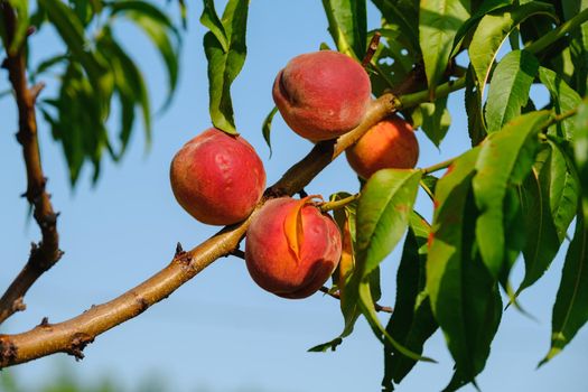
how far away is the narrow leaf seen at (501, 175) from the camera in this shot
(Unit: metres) 0.862
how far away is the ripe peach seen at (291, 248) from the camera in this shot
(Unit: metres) 1.077
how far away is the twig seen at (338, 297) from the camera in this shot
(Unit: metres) 1.147
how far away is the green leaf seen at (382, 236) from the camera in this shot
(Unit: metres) 0.903
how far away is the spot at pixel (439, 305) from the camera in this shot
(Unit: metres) 0.879
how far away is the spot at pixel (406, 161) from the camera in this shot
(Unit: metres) 1.217
